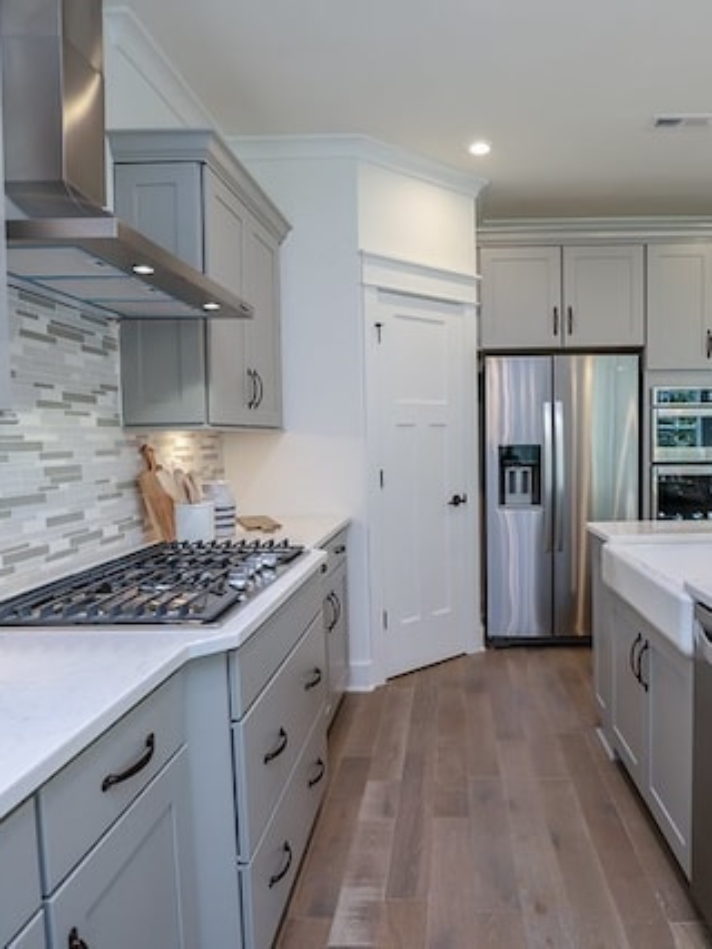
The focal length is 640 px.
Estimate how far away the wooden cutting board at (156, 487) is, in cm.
233.4
